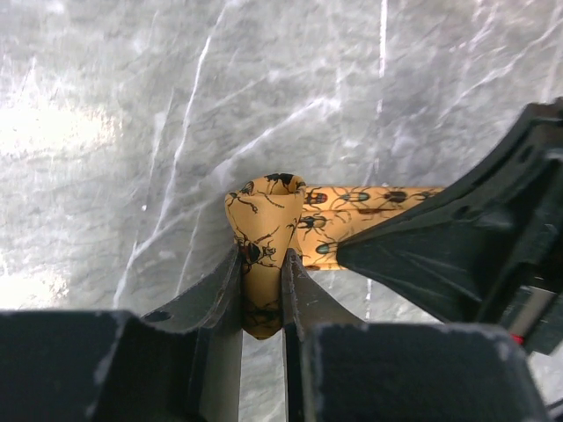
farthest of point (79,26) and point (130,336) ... point (79,26)
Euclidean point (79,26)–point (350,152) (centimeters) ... 17
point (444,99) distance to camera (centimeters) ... 27
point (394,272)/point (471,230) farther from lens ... point (394,272)
